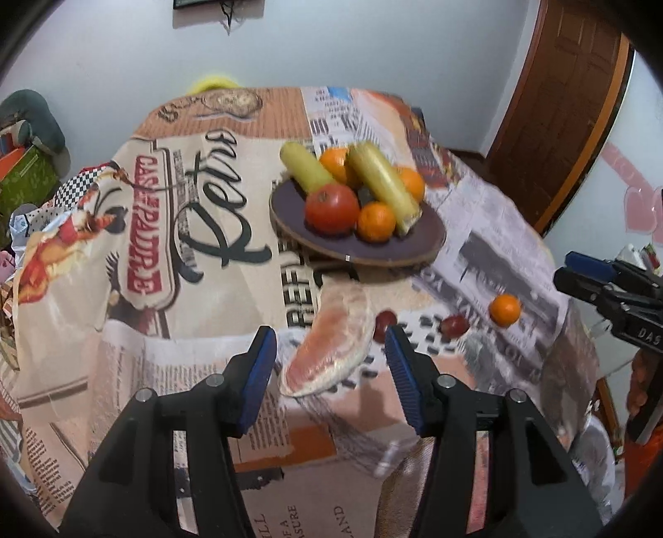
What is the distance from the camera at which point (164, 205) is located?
0.840 feet

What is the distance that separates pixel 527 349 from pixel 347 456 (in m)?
0.21

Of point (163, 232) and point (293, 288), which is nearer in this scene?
point (293, 288)

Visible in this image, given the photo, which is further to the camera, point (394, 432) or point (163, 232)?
point (163, 232)

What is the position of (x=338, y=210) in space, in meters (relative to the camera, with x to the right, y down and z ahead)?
(0.005, -0.049, 0.217)

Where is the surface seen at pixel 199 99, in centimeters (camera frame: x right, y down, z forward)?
(-25.9, -32.7, 36.9)

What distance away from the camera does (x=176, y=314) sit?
17.7 centimetres

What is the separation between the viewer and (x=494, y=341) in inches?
7.99

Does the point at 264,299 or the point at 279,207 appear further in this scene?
the point at 279,207

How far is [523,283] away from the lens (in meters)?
0.26

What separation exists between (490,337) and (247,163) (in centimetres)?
36.6

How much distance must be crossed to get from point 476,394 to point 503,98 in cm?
234.4

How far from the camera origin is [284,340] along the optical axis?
7.03 inches

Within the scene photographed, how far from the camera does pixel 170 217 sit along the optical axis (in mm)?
243

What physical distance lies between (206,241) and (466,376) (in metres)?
0.26

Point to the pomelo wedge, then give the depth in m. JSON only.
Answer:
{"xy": [327, 344], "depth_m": 0.165}

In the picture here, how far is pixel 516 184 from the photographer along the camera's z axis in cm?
159.9

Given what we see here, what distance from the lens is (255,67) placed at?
88.4cm
